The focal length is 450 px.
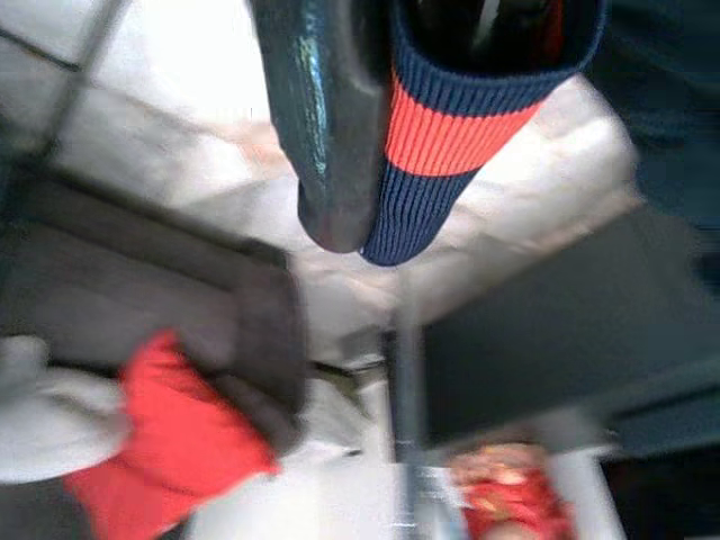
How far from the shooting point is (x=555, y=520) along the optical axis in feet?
3.227

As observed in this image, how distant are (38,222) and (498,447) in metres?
1.091

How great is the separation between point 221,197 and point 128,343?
0.402m

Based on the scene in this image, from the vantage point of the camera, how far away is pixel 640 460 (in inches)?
37.93

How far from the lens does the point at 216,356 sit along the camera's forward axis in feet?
3.025

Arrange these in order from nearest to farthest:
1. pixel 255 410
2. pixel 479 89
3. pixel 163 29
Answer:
pixel 479 89
pixel 163 29
pixel 255 410

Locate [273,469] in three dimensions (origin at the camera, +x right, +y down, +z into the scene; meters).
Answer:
(-0.169, 0.379, 0.875)

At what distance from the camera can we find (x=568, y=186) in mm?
1121

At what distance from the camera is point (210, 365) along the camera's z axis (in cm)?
91.1

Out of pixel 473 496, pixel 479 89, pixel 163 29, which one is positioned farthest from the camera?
pixel 473 496

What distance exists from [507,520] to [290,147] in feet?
3.947

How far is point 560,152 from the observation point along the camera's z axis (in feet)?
3.365

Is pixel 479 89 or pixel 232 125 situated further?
pixel 232 125

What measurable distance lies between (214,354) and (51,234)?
38.4cm

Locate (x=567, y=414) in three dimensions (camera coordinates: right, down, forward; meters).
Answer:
(0.410, 0.275, 0.888)

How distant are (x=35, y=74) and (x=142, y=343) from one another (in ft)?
1.707

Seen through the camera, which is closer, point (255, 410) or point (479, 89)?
point (479, 89)

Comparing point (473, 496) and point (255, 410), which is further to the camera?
point (473, 496)

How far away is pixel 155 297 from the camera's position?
89.5 cm

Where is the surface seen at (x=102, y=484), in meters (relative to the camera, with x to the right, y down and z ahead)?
(-0.548, 0.444, 0.950)

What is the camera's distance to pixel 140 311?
87.0cm

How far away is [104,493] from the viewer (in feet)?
3.133

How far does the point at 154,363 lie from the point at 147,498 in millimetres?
298
